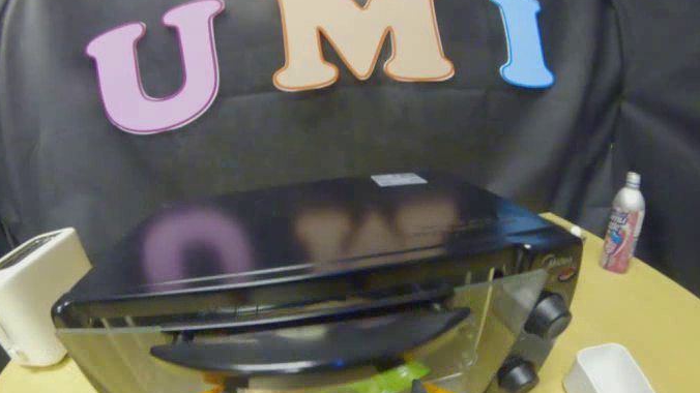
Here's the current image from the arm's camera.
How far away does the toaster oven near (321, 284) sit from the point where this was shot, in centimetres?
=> 14.6cm
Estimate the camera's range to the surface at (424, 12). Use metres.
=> 0.586m
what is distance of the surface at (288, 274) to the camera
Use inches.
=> 5.8in
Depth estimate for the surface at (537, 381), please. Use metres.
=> 0.197m
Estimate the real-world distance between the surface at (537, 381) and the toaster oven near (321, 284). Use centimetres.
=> 20.5cm
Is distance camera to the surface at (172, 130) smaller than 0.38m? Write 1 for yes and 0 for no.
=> 0
